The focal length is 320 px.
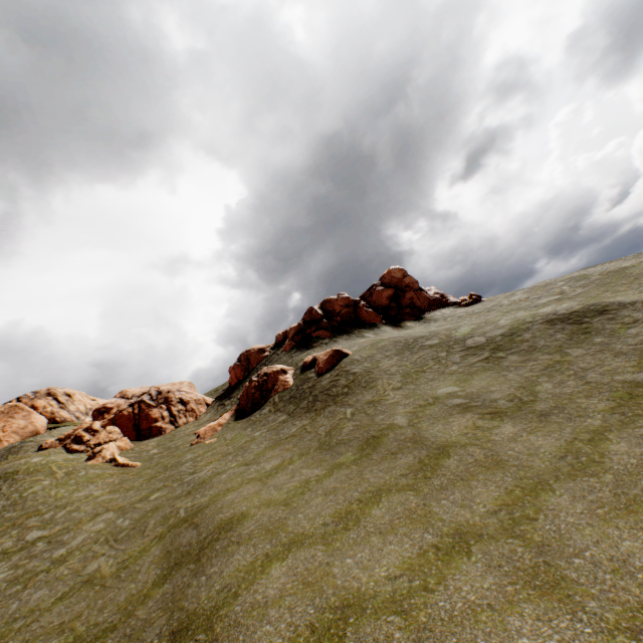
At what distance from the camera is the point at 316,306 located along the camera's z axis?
124ft

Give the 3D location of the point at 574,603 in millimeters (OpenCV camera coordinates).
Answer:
(4003, 4465, 5094)

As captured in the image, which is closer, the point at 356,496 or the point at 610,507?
the point at 610,507

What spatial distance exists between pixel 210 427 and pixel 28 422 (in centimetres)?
2415

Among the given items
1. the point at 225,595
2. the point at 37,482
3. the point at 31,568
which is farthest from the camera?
the point at 37,482

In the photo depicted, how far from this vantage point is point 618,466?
8.09 meters

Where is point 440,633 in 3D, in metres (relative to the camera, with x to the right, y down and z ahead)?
(1.85, 4.84, 4.99)

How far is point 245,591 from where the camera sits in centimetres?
734

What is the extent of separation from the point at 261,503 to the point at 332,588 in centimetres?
565

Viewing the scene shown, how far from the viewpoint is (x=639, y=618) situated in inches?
183

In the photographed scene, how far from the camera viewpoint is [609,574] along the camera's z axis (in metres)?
5.42

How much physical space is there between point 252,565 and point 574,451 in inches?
368

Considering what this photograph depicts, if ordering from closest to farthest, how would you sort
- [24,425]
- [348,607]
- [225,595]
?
[348,607] < [225,595] < [24,425]

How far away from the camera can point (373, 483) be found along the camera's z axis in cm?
1053

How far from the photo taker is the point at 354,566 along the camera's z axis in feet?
23.2

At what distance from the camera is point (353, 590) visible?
20.8 ft

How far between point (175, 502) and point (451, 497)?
12.6 m

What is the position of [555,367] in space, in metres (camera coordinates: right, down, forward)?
(10.56, 2.07, 14.53)

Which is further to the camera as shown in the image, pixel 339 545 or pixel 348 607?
pixel 339 545

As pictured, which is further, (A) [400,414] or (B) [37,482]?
(B) [37,482]

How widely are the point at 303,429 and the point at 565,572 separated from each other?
14.0 meters

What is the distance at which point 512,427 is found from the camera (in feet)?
37.5

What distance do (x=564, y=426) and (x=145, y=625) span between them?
1341cm
